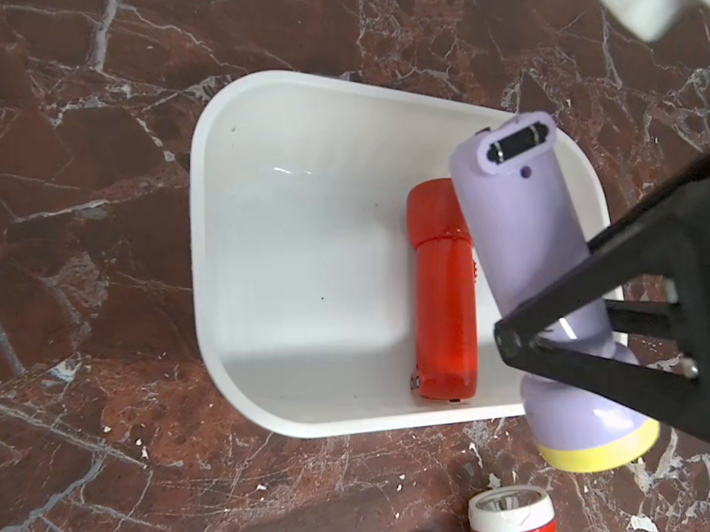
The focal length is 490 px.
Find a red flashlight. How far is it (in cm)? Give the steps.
Location: (444, 296)
Edges: (415, 291), (474, 288)
Apparent span = √((474 − 415)² + (291 − 288)²) = 59 px
Actual span ≈ 3.4 cm
Distance from the camera = focal length × actual span ÷ apparent span = 490 × 3.4 ÷ 59 = 28.2 cm
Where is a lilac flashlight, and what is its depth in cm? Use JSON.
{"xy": [523, 227], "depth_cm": 16.6}
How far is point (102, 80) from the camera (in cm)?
26.5
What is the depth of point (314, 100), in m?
0.247
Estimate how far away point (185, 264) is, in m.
0.265
